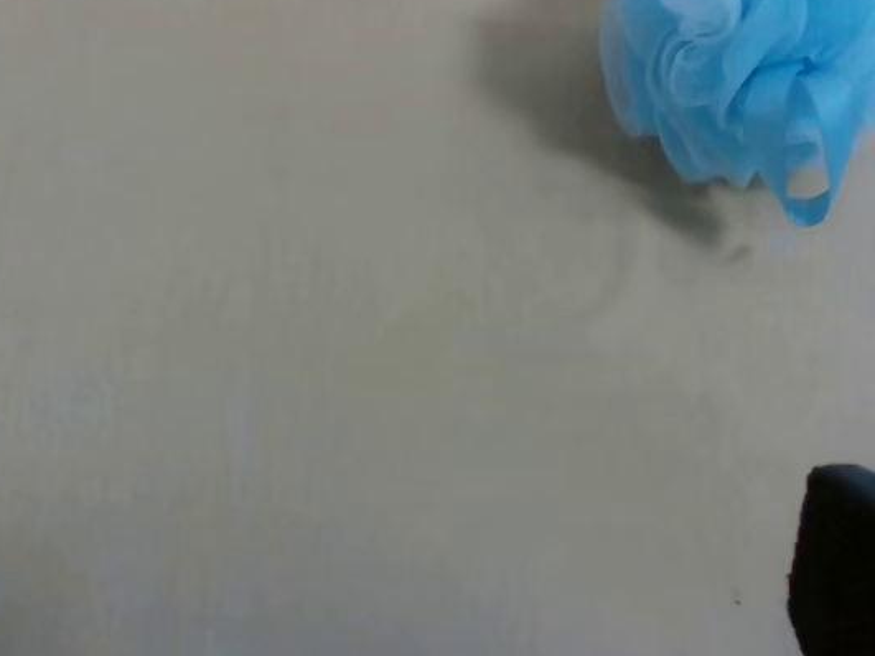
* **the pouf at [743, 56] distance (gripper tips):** 33.7 cm
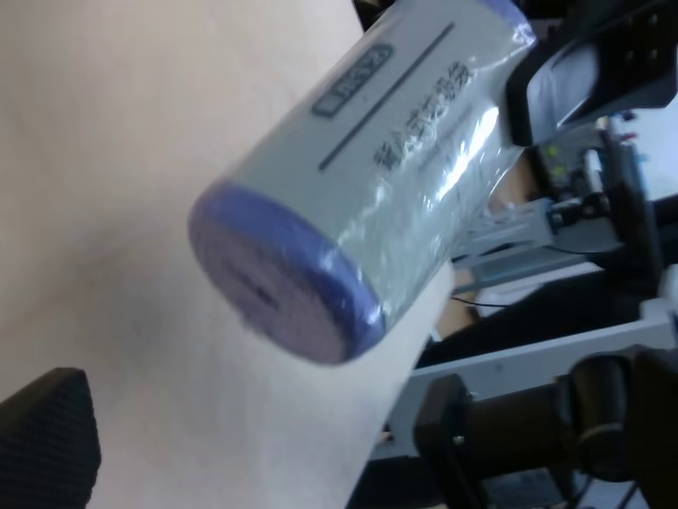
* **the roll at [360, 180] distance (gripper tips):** 7.1 cm
